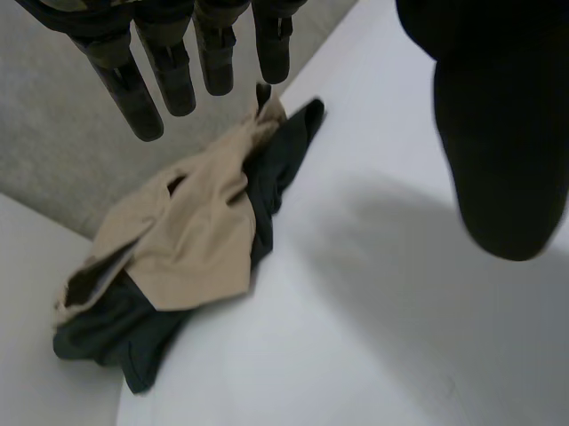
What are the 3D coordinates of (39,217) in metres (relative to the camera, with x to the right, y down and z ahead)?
(-0.423, 0.003, 0.595)

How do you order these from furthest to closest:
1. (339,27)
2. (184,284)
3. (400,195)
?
1. (339,27)
2. (184,284)
3. (400,195)

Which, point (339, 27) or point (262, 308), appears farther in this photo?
point (339, 27)

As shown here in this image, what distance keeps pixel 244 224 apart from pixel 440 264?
183 mm

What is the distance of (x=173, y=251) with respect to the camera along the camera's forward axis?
1.145ft

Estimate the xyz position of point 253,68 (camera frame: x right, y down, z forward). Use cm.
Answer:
(-5.6, -26.0, 61.3)

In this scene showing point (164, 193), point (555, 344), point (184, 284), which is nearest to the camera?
point (555, 344)

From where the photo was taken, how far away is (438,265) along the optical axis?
187 millimetres

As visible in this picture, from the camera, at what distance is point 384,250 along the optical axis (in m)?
0.222

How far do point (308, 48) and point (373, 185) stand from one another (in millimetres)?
457

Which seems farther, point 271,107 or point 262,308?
point 271,107

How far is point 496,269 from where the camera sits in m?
0.163

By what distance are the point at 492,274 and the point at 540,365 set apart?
43 mm

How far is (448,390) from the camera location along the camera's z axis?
14.9 cm

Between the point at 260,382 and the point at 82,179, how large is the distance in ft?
1.744

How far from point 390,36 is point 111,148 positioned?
47.6cm

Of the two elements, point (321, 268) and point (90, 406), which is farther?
point (90, 406)

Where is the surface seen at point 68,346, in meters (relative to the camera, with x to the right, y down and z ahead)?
(-0.215, 0.130, 0.342)

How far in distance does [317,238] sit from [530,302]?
0.519ft

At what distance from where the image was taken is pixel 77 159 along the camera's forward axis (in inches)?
23.33

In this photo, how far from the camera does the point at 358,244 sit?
24.3 cm

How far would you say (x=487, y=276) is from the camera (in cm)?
16.4

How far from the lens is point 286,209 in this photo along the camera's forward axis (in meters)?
0.345
